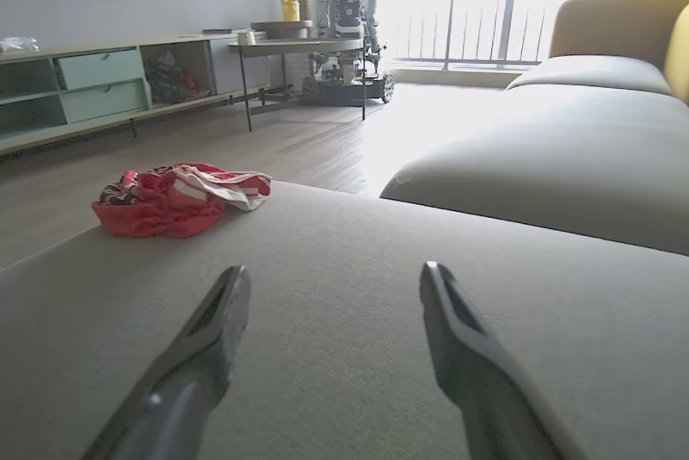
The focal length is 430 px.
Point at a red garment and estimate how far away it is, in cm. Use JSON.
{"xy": [165, 201], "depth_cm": 45.9}
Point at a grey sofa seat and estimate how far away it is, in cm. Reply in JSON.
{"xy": [639, 78], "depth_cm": 144.4}
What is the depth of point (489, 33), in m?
3.402
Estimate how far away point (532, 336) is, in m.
0.291
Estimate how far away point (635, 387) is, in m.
0.247
